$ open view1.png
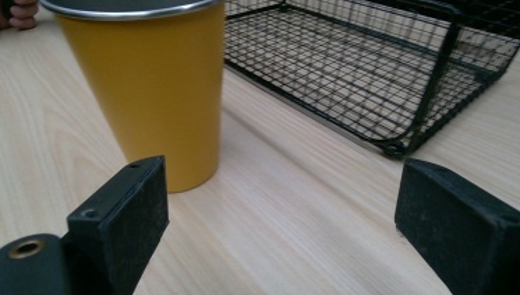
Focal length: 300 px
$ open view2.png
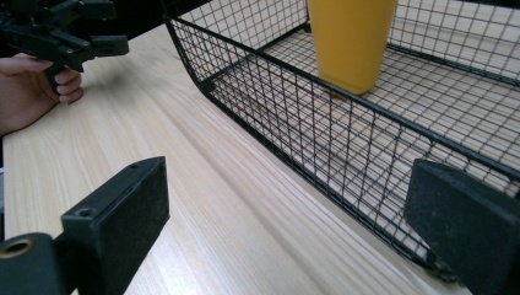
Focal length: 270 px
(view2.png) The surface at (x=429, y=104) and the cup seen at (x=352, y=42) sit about four inches from each other.
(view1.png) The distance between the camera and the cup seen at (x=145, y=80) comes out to five inches.
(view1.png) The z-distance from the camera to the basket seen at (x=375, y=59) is fourteen inches.
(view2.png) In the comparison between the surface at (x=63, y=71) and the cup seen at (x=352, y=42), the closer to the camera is the cup seen at (x=352, y=42).
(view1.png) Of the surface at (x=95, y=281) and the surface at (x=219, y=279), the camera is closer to the surface at (x=95, y=281).
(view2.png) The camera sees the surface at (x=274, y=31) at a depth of sixteen inches.
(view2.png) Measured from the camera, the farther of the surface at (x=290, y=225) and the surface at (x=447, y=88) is the surface at (x=447, y=88).
